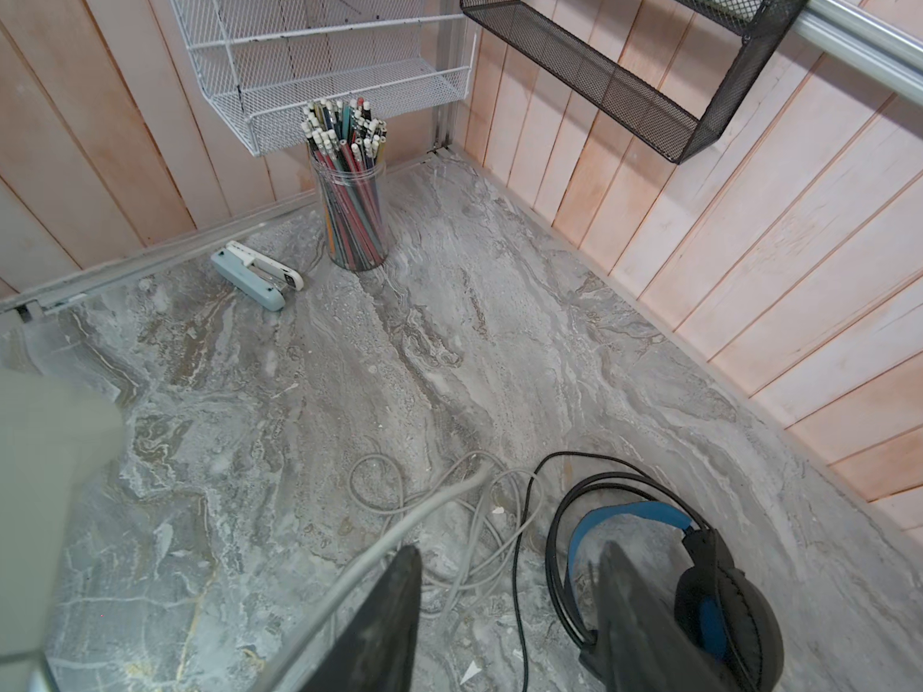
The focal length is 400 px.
Is the ear cup near x=753, y=639 leftwards compared to the claw? -> No.
Left or right: which way must the jaws travel to line up with the black headphones? -> right
How much more forward travel do the fingers need to be level with the ear cup near x=753, y=639? (Unit: cm) Leave out the unit. -> 12.5
Advance the TCP 20 cm along its approach direction: would it remain short of the black headphones? -> No.
